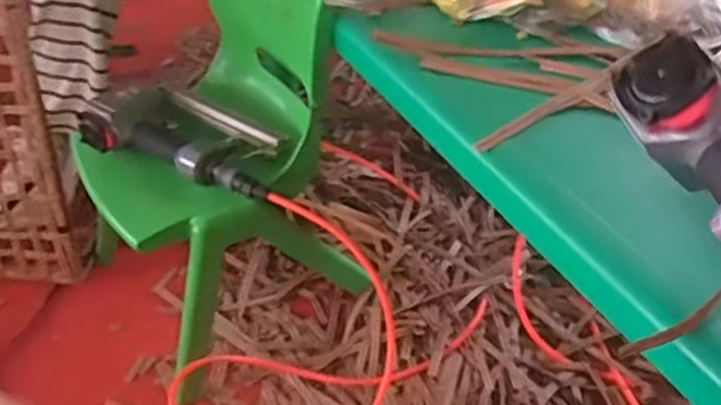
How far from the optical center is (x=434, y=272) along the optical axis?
3.652 ft

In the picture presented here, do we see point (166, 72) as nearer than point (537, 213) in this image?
No

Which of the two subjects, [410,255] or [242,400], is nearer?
[242,400]

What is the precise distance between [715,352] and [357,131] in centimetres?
108.5

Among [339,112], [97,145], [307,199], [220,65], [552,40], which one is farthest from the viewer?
[339,112]

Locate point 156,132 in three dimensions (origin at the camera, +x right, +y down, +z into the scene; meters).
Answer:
(-0.262, -0.090, 0.929)

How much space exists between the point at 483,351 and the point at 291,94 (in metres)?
0.448

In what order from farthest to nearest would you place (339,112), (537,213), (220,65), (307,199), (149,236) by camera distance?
(339,112) > (307,199) > (220,65) > (149,236) > (537,213)

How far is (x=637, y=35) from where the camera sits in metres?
0.778

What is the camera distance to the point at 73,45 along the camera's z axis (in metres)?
1.163

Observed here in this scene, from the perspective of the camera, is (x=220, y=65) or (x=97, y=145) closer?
(x=97, y=145)

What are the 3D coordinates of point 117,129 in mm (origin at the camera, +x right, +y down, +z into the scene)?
(-314, -95, 932)

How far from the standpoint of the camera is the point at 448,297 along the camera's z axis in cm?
107.4

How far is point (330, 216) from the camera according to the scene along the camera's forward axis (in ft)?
3.913

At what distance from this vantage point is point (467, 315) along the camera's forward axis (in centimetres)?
106.7

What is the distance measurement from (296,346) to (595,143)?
23.10 inches

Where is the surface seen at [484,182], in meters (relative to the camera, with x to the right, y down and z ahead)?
(0.108, -0.018, 0.631)

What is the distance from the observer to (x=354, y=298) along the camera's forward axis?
3.659 feet

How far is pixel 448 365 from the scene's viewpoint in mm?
991

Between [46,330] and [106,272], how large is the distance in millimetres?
128

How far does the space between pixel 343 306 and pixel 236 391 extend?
0.682 ft

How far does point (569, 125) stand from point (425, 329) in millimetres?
463

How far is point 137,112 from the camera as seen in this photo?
95.6 cm
